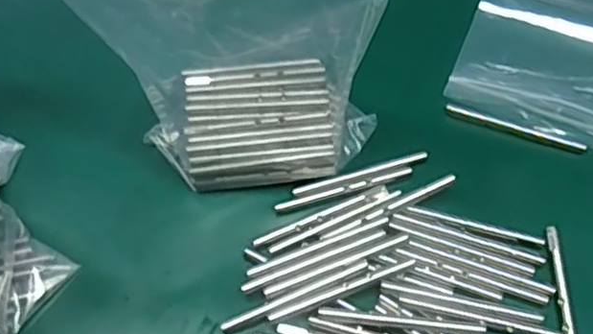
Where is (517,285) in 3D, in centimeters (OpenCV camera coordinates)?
(11.0, 5.9, 34.5)

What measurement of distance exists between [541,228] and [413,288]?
79mm

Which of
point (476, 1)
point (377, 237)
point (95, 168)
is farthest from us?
point (476, 1)

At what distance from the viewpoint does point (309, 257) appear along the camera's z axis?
1.147 feet

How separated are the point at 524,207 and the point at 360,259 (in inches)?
3.78

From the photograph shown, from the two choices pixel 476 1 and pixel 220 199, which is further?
pixel 476 1

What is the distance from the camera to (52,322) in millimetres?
344

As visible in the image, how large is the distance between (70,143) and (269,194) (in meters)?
0.126

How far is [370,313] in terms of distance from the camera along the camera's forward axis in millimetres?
334

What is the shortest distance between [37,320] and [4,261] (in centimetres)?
3.6

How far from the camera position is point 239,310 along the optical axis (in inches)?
13.44

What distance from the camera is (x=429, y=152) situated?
390 millimetres

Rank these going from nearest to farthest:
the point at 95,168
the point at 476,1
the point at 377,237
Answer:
1. the point at 377,237
2. the point at 95,168
3. the point at 476,1

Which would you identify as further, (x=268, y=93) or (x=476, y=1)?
(x=476, y=1)

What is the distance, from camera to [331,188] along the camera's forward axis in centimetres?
37.3

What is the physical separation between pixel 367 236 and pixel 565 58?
17.6cm

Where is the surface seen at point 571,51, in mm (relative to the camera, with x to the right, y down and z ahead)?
(168, -71, 423)

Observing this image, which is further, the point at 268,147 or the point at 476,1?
the point at 476,1

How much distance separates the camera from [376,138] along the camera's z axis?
394 mm

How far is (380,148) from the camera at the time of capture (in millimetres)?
390

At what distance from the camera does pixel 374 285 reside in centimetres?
34.0

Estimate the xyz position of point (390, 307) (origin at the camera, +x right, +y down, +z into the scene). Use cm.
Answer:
(4.6, 6.8, 33.5)

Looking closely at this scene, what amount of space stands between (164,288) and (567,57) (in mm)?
276
